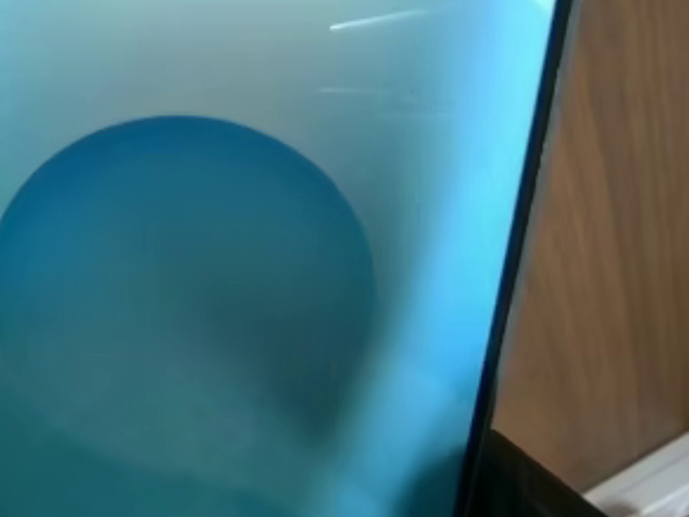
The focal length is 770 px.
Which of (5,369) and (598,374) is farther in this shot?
(598,374)

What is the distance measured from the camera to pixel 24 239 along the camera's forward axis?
0.238ft

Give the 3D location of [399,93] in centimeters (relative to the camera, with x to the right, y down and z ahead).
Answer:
(0.5, -1.5, 7.3)

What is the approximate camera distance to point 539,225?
0.998ft

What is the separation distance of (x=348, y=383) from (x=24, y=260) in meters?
0.037

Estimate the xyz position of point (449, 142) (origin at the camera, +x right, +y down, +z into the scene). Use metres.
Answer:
(0.010, -0.011, 0.076)

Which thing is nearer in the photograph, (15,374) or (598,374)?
(15,374)

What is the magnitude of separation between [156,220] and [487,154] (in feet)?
0.106

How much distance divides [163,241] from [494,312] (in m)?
0.035

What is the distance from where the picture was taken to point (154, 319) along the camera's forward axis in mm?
79

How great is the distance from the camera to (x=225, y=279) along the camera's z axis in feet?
0.256

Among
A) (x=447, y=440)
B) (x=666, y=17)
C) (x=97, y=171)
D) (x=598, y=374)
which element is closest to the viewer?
(x=97, y=171)

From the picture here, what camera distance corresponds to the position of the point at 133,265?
0.248 feet

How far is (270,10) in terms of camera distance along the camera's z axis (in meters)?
0.068

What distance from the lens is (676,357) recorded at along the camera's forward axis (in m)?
0.427

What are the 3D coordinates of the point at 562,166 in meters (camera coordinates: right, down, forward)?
(0.074, -0.033, 0.288)

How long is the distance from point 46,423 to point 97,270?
2.1cm

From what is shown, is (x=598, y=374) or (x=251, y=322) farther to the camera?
(x=598, y=374)

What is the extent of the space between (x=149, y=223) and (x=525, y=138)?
3.7 centimetres

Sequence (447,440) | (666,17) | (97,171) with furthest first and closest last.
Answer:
(666,17), (447,440), (97,171)

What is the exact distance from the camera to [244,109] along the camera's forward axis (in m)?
0.071

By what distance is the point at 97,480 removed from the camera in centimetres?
8.7

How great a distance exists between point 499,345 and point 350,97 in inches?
1.28
